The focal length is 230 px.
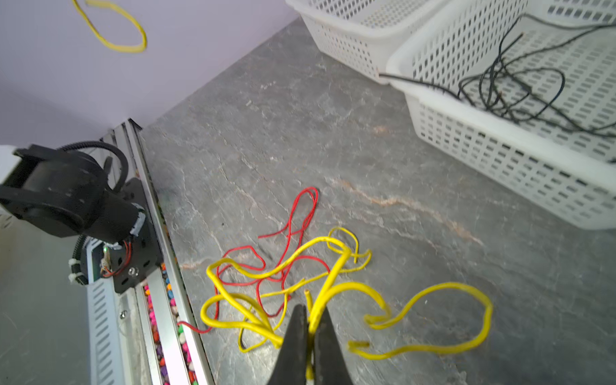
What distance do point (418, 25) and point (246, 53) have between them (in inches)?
19.32

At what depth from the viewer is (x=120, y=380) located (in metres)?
0.269

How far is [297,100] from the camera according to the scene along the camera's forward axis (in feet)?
1.382

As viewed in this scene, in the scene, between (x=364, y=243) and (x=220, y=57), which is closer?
(x=364, y=243)

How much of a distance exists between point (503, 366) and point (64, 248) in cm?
62.7

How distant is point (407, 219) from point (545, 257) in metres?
0.122

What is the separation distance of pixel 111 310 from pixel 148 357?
95 millimetres

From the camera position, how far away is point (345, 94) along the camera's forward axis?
1.291 ft

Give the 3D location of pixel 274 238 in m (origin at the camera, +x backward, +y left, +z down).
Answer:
(-0.300, 0.044, 0.057)

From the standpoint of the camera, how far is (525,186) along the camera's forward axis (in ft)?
0.721

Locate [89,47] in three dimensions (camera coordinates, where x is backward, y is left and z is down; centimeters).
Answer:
(-44.5, 43.4, -27.0)

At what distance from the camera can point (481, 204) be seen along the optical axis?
0.824 feet

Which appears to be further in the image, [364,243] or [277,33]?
[277,33]

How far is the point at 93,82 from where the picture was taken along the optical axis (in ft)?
1.577

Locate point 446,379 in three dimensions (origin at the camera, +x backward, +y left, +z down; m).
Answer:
(-0.195, -0.117, 0.148)

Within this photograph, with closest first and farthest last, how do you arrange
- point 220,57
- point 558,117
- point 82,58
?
point 558,117
point 82,58
point 220,57

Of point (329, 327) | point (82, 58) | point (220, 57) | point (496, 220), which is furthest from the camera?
point (220, 57)

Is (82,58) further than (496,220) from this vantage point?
Yes

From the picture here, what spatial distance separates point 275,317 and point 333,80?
14.77 inches

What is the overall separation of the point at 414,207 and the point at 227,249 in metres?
0.247

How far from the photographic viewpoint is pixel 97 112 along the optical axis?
51.6 centimetres

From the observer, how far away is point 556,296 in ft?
0.657

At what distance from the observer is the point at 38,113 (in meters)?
0.464
